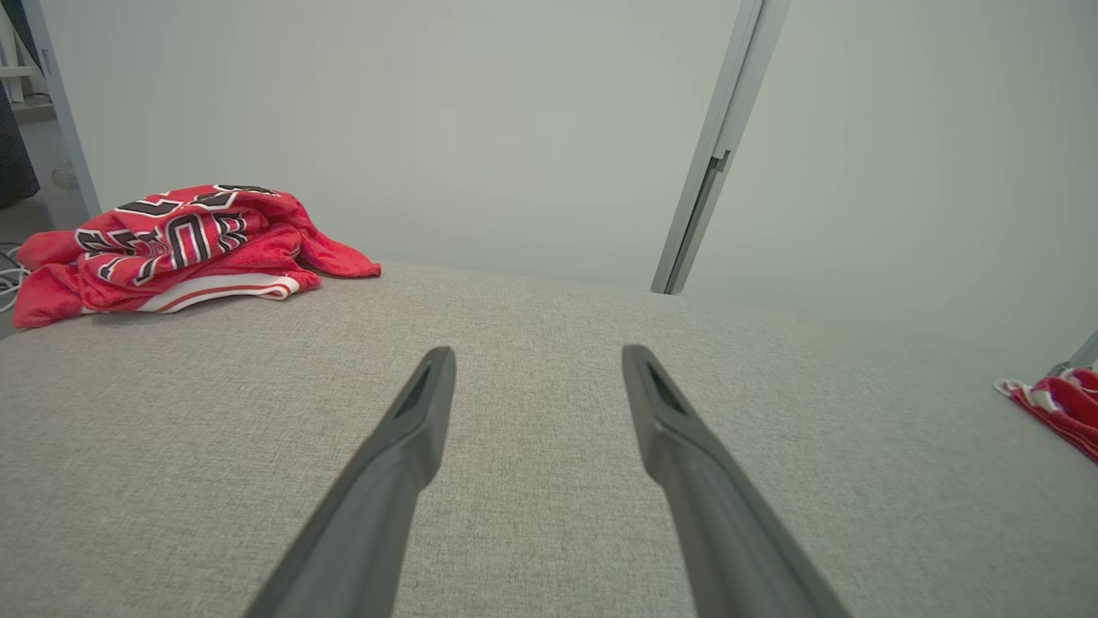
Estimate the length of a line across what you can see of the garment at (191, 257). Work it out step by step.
Actual span ≈ 8.4 cm
Opposite edges: (184, 188), (197, 301)
Apparent span = √((197 - 184)² + (301 - 188)²) = 114 px
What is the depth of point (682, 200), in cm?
69.6
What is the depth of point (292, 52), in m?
0.57
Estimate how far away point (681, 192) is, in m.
0.69
